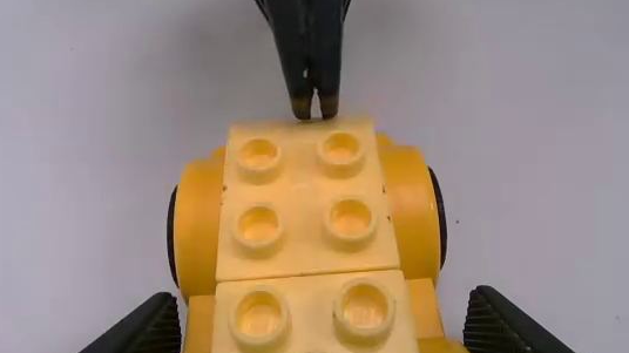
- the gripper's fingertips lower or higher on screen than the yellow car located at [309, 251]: lower
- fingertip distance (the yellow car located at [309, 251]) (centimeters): 2.2
